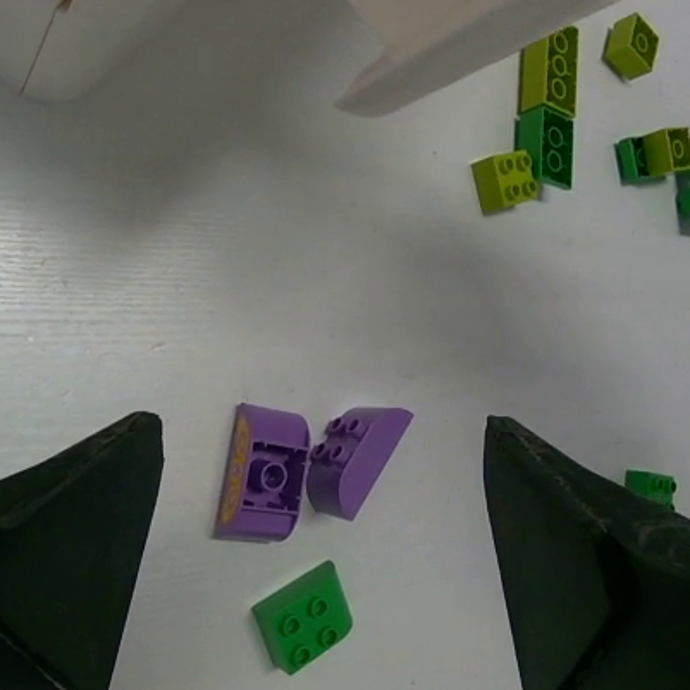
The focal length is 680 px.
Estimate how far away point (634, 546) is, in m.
0.077
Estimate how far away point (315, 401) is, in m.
0.351
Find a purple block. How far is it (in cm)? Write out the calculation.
Pixel: (362, 437)
Edges: (318, 510), (378, 408)
Span in pixels = √((378 − 318)² + (510 − 408)²) = 118 px
True span ≈ 5.9 cm
Distance = focal length × true span ÷ span in pixels = 680 × 5.9 ÷ 118 = 34.0 cm
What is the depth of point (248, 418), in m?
0.315
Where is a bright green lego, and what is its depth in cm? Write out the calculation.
Pixel: (305, 618)
Edges: (266, 644), (343, 596)
Span in pixels = √((343 − 266)² + (644 − 596)²) = 91 px
True span ≈ 4.4 cm
Distance = focal length × true span ÷ span in pixels = 680 × 4.4 ÷ 91 = 32.9 cm
